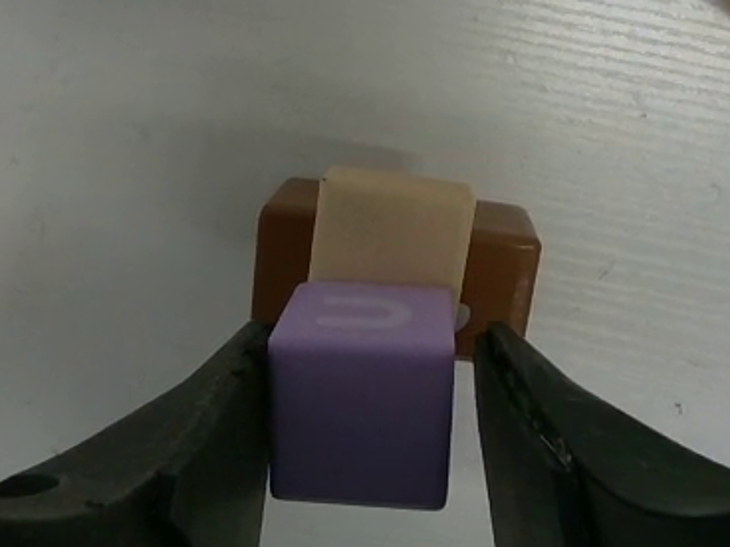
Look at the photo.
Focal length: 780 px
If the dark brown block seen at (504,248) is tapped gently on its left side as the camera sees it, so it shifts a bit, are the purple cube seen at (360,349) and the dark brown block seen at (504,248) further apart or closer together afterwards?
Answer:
further apart
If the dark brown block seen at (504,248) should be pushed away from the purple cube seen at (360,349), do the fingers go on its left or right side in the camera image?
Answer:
left
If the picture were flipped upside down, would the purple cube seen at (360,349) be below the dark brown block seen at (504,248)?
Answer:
no
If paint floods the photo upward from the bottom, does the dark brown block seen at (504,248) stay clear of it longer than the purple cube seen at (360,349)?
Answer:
yes
